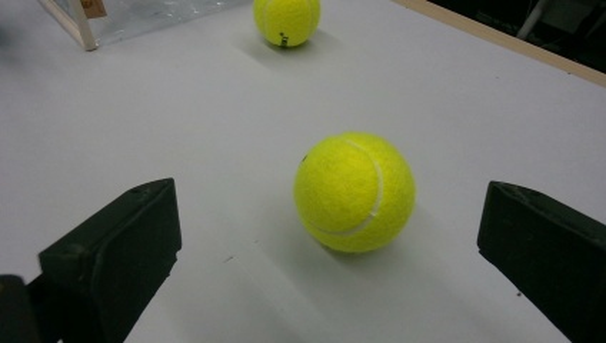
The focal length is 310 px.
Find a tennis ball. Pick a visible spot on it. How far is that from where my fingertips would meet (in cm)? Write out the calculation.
Where the fingertips would meet: pixel (326, 189), depth ≈ 11.2 cm
Tennis ball: pixel (355, 182), depth ≈ 14.3 cm
Forward = object depth - fingertip depth = 14.3 - 11.2 = 3.1 cm
Right of the fingertips ≈ 1.5 cm
Down from the fingertips ≈ -0.1 cm
Straight-line distance = √(forward² + right² + down²) = √(3.1² + 1.5² + (-0.1)²) = 3.4 cm
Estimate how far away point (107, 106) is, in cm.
25.4
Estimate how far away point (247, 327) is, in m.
0.159
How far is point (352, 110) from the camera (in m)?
0.271
